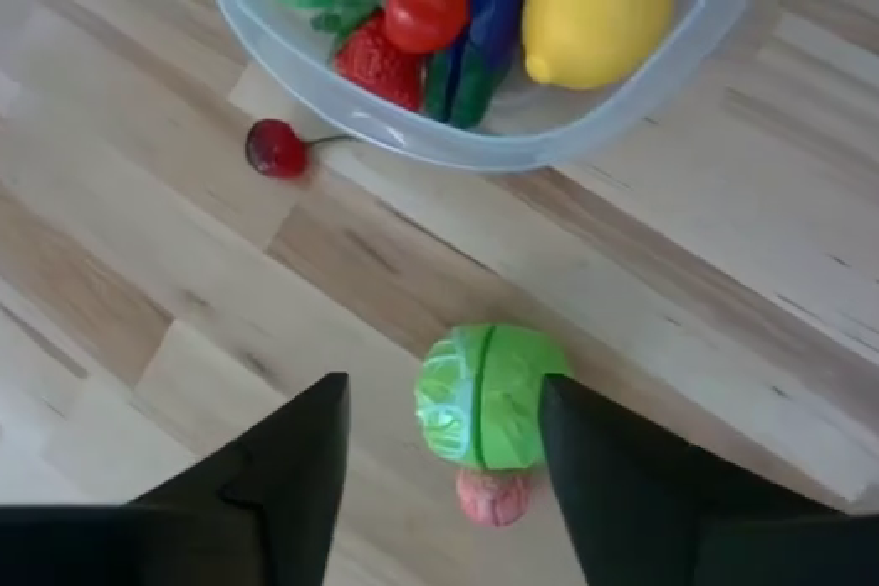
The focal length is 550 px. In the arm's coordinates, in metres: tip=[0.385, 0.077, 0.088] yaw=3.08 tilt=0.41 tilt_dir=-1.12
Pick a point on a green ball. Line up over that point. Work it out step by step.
Green ball: at (487, 366)
Spot straight below the gripper: (480, 371)
Error right in the image ≈ 0.003 m
Error up in the image ≈ 0.002 m
Image right, in the arm's axes = (cos(yaw), sin(yaw)) = (cos(3.08), sin(3.08)) = (-0.998, 0.062)
Image up, in the arm's axes = (-sin(yaw), cos(yaw)) = (-0.062, -0.998)
Move = error right × image right + error up × image up = 0.003 × (-0.998, 0.062) + 0.002 × (-0.062, -0.998) = (-0.003, -0.002) m
New position = tip + move = (0.385, 0.077) + (-0.003, -0.002) = (0.382, 0.075) m
Length of the move = √((-0.003)² + (-0.002)²) = 0.004 m
Lined up to begin with (within 0.02 m)? 0.004 < 0.02, so yes
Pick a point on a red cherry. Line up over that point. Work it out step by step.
Red cherry: at (277, 156)
Spot straight below the gripper: (480, 371)
Error right in the image ≈ -0.077 m
Error up in the image ≈ 0.077 m
Image right, in the arm's axes = (cos(yaw), sin(yaw)) = (cos(3.08), sin(3.08)) = (-0.998, 0.062)
Image up, in the arm's axes = (-sin(yaw), cos(yaw)) = (-0.062, -0.998)
Move = error right × image right + error up × image up = -0.077 × (-0.998, 0.062) + 0.077 × (-0.062, -0.998) = (0.072, -0.082) m
New position = tip + move = (0.385, 0.077) + (0.072, -0.082) = (0.457, -0.005) m
Length of the move = √(0.072² + (-0.082)²) = 0.109 m
Lined up to begin with (within 0.02 m)? 0.109 ≥ 0.02, so no
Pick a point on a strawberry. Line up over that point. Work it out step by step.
Strawberry: at (374, 64)
Spot straight below the gripper: (480, 371)
Error right in the image ≈ -0.033 m
Error up in the image ≈ 0.098 m
Image right, in the arm's axes = (cos(yaw), sin(yaw)) = (cos(3.08), sin(3.08)) = (-0.998, 0.062)
Image up, in the arm's axes = (-sin(yaw), cos(yaw)) = (-0.062, -0.998)
Move = error right × image right + error up × image up = -0.033 × (-0.998, 0.062) + 0.098 × (-0.062, -0.998) = (0.027, -0.100) m
New position = tip + move = (0.385, 0.077) + (0.027, -0.100) = (0.412, -0.023) m
Length of the move = √(0.027² + (-0.100)²) = 0.104 m
Lined up to begin with (within 0.02 m)? 0.104 ≥ 0.02, so no
